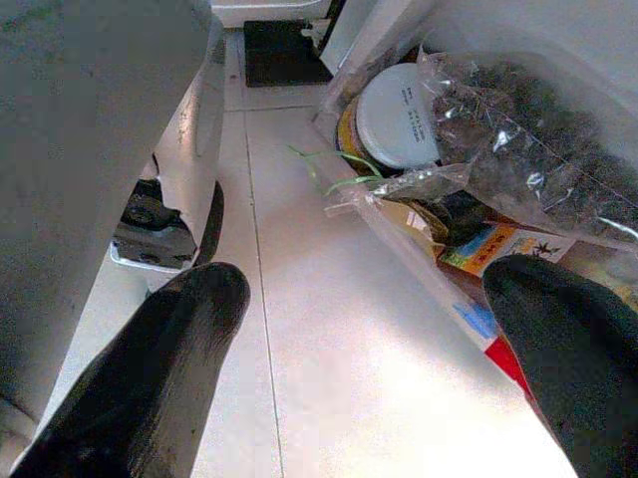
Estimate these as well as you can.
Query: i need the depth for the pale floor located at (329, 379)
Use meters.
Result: Somewhere near 0.537 meters.
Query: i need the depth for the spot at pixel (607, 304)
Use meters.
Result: Somewhere near 0.070 meters.
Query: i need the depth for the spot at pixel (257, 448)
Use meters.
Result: Somewhere near 0.522 meters.
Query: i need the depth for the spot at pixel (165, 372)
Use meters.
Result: Somewhere near 0.061 meters.
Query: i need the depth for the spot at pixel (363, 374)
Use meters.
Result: Somewhere near 0.540 meters.
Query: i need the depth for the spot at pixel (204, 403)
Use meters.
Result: Somewhere near 0.080 meters.
